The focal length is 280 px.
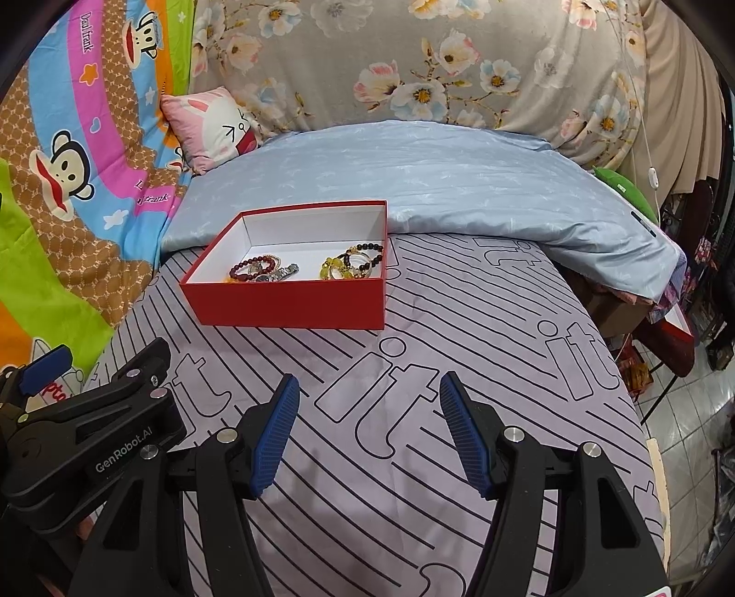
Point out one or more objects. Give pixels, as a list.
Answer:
- red bracelet (253, 269)

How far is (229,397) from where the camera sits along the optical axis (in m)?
0.240

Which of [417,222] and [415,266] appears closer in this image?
[415,266]

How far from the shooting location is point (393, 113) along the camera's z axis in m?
0.943

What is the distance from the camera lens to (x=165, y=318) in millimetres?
323

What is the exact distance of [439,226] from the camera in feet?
1.353

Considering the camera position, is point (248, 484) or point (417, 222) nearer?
point (248, 484)

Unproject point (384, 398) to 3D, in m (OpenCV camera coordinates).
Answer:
(0.013, 0.077, 0.237)

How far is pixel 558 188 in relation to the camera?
0.562 m

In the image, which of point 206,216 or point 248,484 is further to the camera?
point 206,216

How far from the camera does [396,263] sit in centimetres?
37.7

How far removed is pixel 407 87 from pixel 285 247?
90.1 cm

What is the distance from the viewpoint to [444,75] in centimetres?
77.7

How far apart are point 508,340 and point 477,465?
9.00 inches

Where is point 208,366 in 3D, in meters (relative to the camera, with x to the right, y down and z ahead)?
(-0.172, 0.061, 0.266)

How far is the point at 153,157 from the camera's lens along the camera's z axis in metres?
0.541

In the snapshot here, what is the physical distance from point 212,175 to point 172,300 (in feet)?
1.919

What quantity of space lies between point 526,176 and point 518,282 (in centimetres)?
46.8
